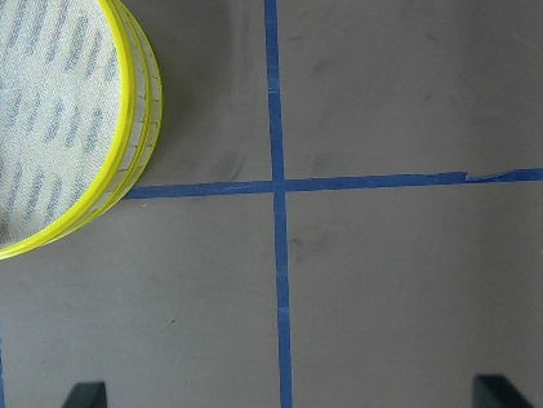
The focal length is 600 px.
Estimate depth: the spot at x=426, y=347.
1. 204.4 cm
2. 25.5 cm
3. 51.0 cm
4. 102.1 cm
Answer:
3
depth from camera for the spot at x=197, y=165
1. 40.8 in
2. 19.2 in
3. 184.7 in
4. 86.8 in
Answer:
2
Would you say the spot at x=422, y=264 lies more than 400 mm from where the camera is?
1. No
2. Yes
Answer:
2
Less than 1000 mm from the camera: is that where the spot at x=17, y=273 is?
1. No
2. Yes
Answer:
2
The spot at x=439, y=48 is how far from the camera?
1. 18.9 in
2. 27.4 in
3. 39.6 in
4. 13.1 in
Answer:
1
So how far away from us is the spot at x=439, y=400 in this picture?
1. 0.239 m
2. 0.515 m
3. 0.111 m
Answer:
2
